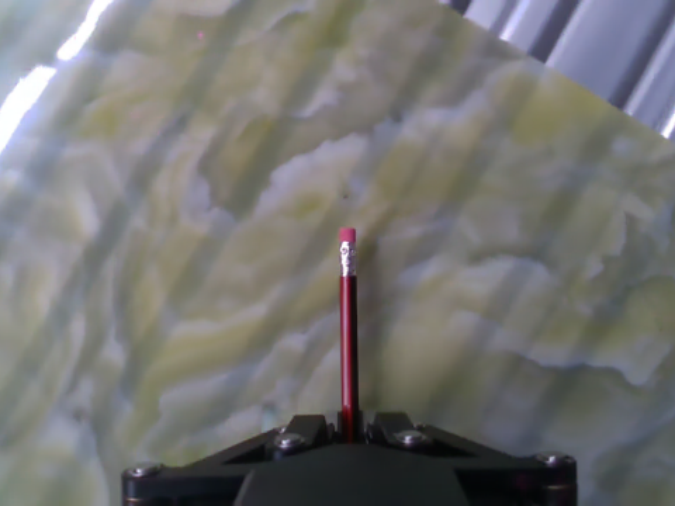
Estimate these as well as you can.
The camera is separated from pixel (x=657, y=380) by 26.4cm.
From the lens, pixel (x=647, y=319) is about 26.4cm away.
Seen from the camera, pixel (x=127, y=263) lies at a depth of 27.3cm.
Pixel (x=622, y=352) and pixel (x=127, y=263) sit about 21.2cm from each other.
